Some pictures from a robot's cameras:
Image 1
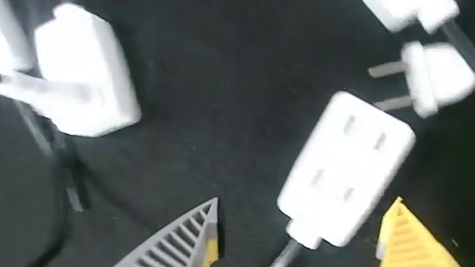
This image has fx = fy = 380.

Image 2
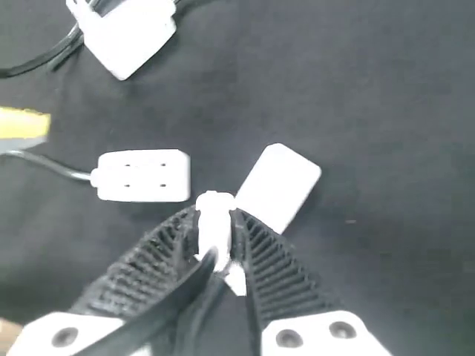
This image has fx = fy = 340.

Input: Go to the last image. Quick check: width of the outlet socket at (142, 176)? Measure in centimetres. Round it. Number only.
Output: 3
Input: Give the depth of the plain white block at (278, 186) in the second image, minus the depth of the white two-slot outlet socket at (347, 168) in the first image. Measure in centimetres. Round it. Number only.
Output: 5
